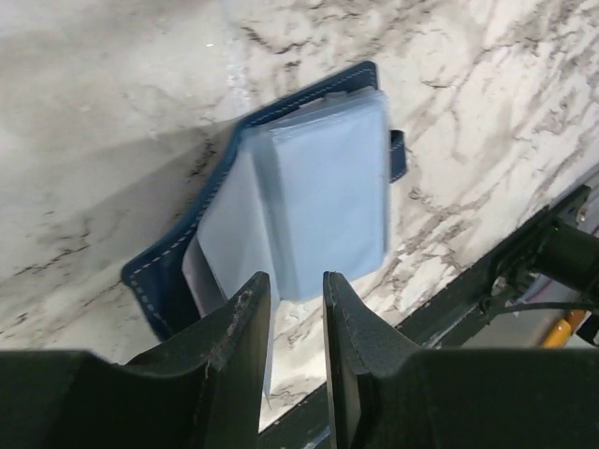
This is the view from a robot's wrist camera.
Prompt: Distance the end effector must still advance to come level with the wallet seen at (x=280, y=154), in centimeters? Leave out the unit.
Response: 4.5

